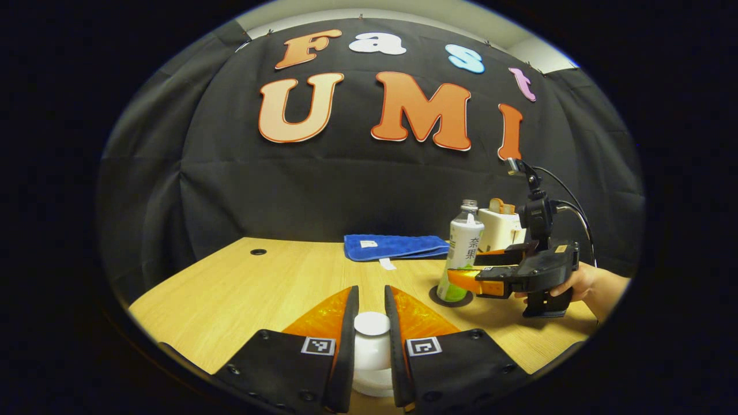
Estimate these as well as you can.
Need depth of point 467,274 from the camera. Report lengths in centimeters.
24.2 centimeters

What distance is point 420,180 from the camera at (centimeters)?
60.2 centimeters

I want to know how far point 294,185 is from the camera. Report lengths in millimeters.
595 millimeters

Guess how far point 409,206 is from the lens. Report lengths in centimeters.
63.1 centimeters

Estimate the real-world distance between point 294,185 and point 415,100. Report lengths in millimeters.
542 millimeters

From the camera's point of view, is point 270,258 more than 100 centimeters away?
no

